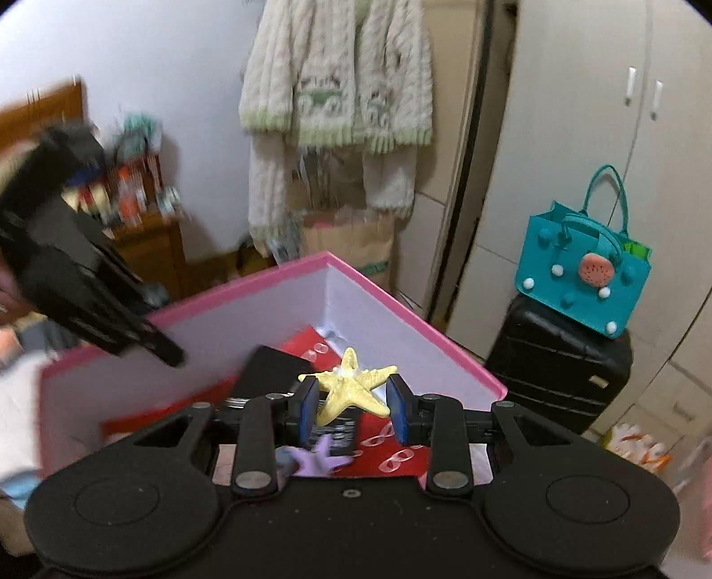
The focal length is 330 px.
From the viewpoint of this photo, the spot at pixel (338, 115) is 810 millimetres away.
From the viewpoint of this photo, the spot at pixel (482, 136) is 773 millimetres away.
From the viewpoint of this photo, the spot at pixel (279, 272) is 295 millimetres away.
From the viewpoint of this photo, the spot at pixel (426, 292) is 1326 millimetres away.
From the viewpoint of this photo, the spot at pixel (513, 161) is 785 millimetres away.
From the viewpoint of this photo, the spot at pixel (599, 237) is 576 millimetres away.
